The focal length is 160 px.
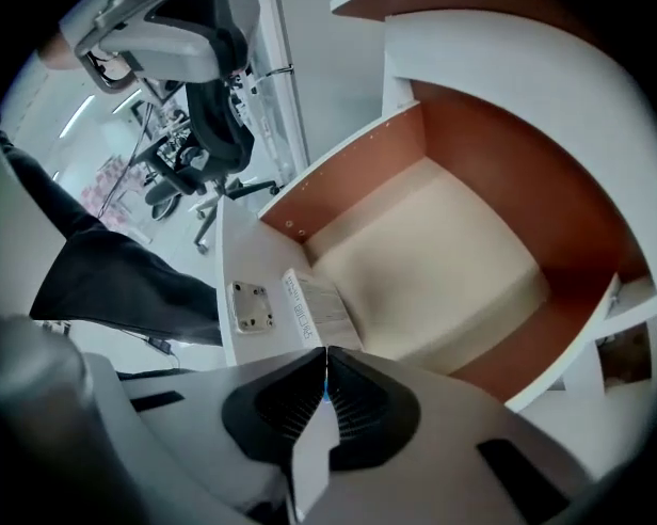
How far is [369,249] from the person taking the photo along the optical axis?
22.8cm

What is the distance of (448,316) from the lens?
15.8 centimetres

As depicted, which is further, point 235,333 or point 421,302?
point 421,302

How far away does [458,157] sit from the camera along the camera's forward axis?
0.17 metres

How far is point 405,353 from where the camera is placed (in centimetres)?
16.6

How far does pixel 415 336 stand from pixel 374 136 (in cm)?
26.2

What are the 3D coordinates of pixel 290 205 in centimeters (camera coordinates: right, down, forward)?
(-5.3, -8.1, 21.9)

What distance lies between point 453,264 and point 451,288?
0.03m

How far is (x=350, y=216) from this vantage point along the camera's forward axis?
260 mm

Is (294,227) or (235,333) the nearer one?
(235,333)

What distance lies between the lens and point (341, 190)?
0.763 feet

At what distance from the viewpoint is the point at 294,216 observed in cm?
23.5

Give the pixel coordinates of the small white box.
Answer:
(320, 306)

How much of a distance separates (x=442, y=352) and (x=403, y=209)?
19.9 cm

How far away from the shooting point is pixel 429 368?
0.492ft

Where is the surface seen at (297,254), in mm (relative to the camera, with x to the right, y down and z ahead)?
(-49, -13, 249)

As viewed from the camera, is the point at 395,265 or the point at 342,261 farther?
the point at 342,261

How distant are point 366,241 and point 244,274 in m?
0.17
